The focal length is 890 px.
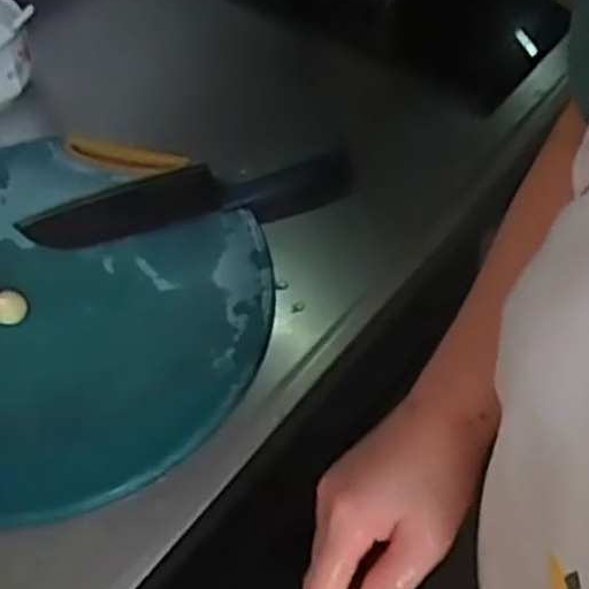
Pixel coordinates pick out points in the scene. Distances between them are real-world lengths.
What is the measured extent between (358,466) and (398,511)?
1.37 inches

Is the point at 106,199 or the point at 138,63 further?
the point at 138,63

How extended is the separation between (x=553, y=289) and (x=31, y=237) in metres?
0.499

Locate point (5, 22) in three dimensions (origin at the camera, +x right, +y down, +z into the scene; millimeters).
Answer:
(-251, -236, 767)

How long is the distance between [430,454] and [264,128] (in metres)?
0.569

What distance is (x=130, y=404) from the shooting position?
0.631m

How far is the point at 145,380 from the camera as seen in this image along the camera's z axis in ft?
2.109

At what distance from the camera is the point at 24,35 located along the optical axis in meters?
0.780

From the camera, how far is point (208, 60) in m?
0.874

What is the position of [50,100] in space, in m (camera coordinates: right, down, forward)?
(-0.241, -0.191, 0.874)

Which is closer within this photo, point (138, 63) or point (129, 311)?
point (129, 311)

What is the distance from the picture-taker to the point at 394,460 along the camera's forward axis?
1.473 ft

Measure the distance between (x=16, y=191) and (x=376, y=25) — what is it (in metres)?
0.372

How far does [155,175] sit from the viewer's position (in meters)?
0.756

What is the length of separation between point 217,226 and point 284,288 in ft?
0.261

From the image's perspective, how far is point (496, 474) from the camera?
0.387 m

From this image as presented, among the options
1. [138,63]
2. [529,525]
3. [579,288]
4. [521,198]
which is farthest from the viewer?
[138,63]

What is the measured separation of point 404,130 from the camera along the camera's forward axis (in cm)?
87.1

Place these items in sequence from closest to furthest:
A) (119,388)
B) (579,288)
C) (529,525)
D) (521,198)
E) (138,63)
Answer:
(579,288), (529,525), (521,198), (119,388), (138,63)

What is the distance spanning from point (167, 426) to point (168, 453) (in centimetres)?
1.9

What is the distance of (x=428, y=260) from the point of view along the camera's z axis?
0.715 meters

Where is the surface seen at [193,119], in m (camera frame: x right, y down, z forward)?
(-0.103, -0.180, 0.905)
